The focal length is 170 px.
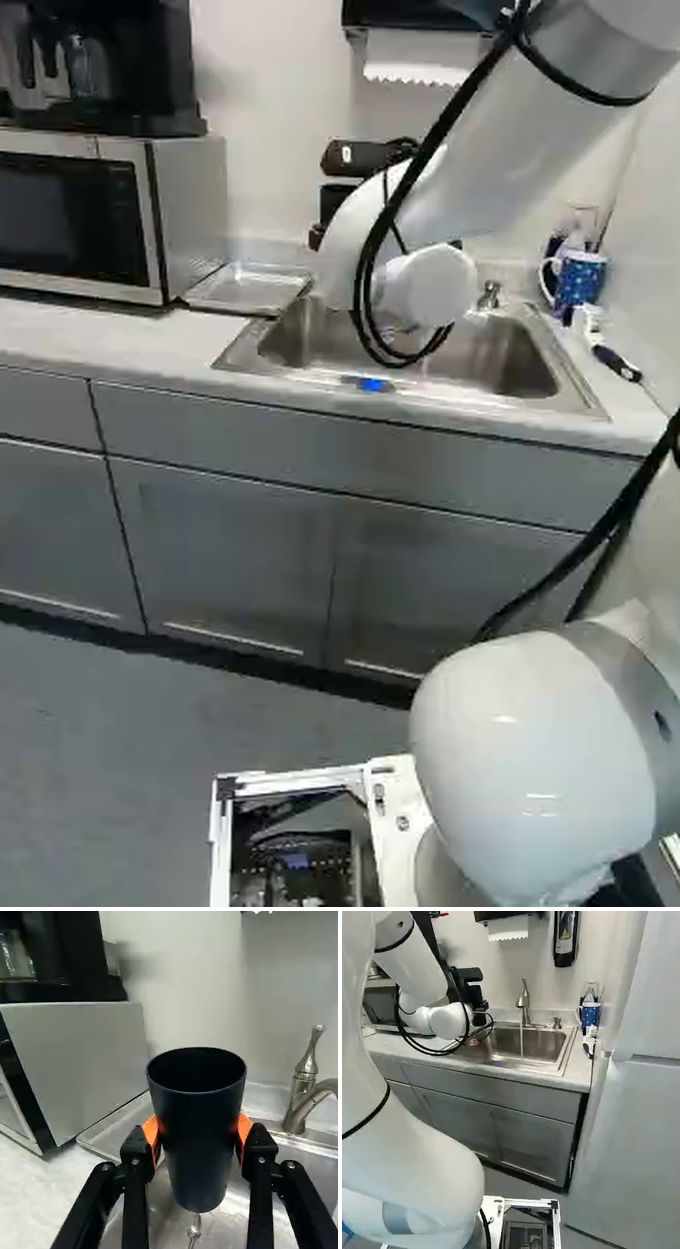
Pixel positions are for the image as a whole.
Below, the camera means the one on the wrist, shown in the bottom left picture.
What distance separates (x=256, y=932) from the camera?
39.0 centimetres

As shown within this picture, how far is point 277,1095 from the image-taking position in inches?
18.56

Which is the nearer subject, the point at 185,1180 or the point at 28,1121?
the point at 185,1180

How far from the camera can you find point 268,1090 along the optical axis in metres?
0.483

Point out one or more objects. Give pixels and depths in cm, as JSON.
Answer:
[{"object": "shallow silver tray", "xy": [111, 1132], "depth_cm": 49.2}]

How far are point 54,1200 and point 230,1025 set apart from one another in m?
0.566

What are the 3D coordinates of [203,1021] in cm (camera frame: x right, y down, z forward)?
(10.8, -18.5, 53.7)

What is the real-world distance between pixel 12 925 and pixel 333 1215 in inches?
38.43

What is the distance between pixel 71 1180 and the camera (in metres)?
0.365

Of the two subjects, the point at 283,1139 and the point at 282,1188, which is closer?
the point at 282,1188

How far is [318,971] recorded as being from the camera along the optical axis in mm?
348

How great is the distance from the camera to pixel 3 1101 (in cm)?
64.2

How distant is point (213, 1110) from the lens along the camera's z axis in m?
0.103

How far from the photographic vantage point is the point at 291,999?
39.5cm

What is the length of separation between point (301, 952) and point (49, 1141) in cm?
69.4

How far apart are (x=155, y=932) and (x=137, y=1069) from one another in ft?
1.321

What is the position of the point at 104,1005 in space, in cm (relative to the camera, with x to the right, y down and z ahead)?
(-15.7, -18.3, 45.9)

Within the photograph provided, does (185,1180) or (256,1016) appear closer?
(185,1180)
